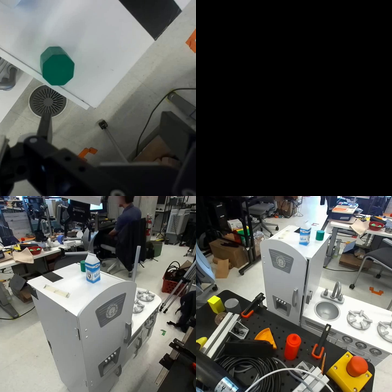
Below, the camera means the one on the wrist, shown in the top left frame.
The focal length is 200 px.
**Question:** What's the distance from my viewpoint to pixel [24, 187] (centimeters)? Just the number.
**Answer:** 152.7

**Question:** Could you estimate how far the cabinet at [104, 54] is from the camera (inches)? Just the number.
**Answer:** 10.9

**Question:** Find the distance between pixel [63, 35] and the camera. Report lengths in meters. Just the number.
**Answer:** 0.250

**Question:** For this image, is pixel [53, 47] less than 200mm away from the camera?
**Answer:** no

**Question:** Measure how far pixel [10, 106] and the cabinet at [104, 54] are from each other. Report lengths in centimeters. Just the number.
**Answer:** 49.2

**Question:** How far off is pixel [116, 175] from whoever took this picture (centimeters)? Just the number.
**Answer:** 9.1

